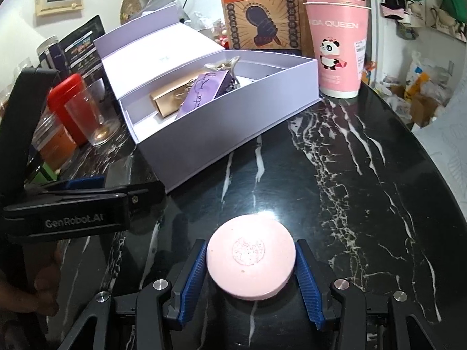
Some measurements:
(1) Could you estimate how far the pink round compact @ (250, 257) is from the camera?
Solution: 0.105 m
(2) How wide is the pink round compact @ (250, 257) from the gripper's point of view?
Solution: 0.048 m
